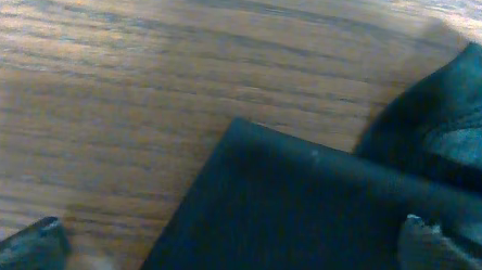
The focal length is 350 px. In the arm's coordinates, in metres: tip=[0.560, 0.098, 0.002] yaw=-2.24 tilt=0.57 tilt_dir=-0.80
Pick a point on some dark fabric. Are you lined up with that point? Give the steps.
Dark fabric: pixel (318, 230)
Where the gripper would land: (227, 225)
Error right in the picture: about 0.028 m
Error up in the picture: about -0.001 m
Picture right, in the arm's axes = (cos(yaw), sin(yaw)) = (cos(-2.24), sin(-2.24)) = (-0.620, -0.784)
Picture up, in the arm's axes = (-sin(yaw), cos(yaw)) = (0.784, -0.620)
Move = error right * picture right + error up * picture up = 0.028 * (-0.620, -0.784) + (-0.001) * (0.784, -0.620) = (-0.018, -0.021) m
Target = tip + move = (0.560, 0.098) + (-0.018, -0.021) = (0.542, 0.077) m
Length of the move = sqrt((-0.018)^2 + (-0.021)^2) = 0.028 m
Lined up (within 0.02 m)? 0.028 >= 0.02, so no
